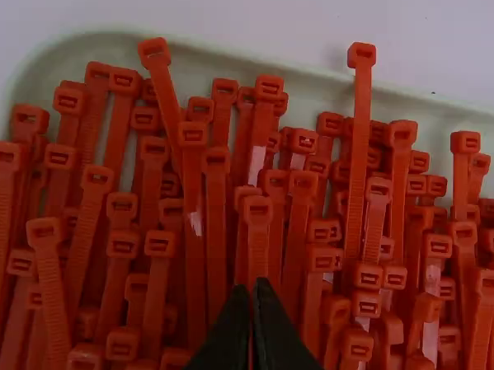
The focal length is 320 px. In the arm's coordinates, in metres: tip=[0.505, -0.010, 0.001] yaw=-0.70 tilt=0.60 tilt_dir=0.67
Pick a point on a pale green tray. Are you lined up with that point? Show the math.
Pale green tray: pixel (308, 80)
Spot straight below the gripper: (248, 292)
Offset right in the image ≈ 0.023 m
Offset up in the image ≈ 0.075 m
Image right, in the arm's axes = (cos(yaw), sin(yaw)) = (cos(-0.70), sin(-0.70)) = (0.765, -0.644)
Image up, in the arm's axes = (-sin(yaw), cos(yaw)) = (0.644, 0.765)
Move = offset right * image right + offset up * image up = 0.023 * (0.765, -0.644) + 0.075 * (0.644, 0.765) = (0.066, 0.043) m
Target = tip + move = (0.505, -0.010) + (0.066, 0.043) = (0.571, 0.033) m
Distance to move = sqrt(0.066^2 + 0.043^2) = 0.079 m
Lined up (within 0.02 m)? 0.079 >= 0.02, so no
